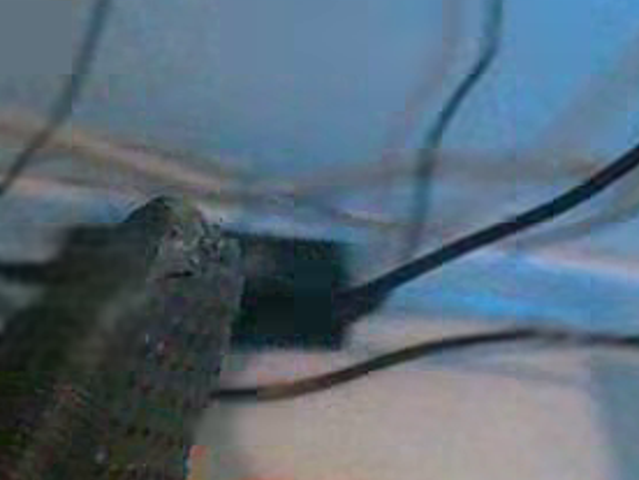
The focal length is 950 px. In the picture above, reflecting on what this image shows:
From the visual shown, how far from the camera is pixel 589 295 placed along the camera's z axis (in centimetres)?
45.3

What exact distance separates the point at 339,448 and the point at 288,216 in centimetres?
12.3

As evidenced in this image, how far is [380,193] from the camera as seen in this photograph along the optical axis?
0.439m

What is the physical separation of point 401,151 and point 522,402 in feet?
0.407

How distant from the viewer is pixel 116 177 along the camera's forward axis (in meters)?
0.452

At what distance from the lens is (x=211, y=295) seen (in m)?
0.096

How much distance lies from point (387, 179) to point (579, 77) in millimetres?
100

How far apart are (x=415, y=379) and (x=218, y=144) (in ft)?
0.458

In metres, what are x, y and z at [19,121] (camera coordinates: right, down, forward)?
(-0.135, -0.054, 0.447)

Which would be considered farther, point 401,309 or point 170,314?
point 401,309

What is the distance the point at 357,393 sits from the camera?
402 mm

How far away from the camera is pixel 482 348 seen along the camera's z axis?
0.438 m

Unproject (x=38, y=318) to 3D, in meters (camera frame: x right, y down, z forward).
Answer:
(-0.022, 0.006, 0.078)

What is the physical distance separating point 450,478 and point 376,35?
187mm

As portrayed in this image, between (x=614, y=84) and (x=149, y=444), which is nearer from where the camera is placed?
(x=149, y=444)

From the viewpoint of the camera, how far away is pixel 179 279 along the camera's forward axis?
8.8 cm

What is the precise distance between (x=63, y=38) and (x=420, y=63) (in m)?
0.158

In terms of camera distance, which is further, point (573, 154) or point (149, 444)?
point (573, 154)

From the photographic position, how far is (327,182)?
1.443ft

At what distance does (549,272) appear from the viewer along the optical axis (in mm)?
453

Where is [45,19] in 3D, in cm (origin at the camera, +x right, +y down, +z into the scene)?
(-11.9, -9.7, 42.6)
